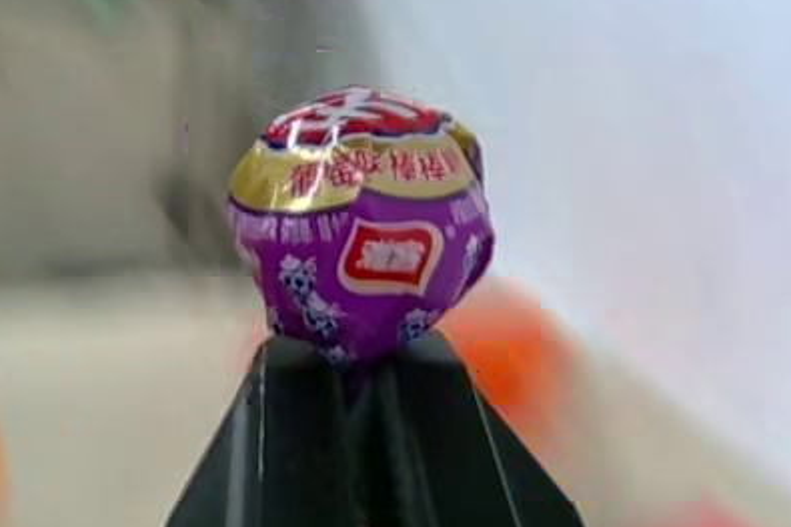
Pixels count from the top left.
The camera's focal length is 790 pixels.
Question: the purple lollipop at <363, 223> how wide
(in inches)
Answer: 1.0

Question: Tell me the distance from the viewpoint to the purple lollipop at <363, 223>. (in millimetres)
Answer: 76

